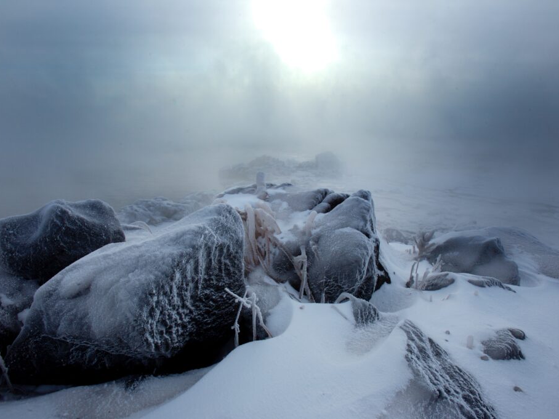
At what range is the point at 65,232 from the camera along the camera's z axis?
67.0 inches

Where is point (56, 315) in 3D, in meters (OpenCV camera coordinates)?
(-0.89, 0.43, 1.19)

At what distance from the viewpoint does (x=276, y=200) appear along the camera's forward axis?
310cm

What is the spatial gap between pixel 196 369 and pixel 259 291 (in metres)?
0.54

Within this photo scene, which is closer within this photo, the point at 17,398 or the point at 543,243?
the point at 17,398

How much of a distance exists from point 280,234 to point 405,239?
14.0 ft

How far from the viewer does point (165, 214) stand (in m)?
5.95

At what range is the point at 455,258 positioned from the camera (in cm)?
338

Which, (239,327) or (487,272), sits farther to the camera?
(487,272)

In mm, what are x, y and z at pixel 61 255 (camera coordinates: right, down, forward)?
(-1241, 262, 1693)

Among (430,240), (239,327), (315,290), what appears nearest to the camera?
(239,327)

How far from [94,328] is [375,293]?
72.1 inches

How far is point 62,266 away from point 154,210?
4.36 meters

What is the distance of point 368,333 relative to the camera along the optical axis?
53.6 inches

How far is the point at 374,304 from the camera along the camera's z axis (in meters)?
2.15

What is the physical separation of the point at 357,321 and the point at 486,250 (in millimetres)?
2637

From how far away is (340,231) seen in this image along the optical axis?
216 cm

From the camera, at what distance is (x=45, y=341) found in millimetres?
1203

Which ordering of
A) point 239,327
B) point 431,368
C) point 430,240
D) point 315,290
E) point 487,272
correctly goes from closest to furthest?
point 431,368 → point 239,327 → point 315,290 → point 487,272 → point 430,240

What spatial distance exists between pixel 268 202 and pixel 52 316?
2115mm

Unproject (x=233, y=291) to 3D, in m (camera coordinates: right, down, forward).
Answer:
(-0.23, 0.42, 1.49)

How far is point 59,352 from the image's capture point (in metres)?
1.21
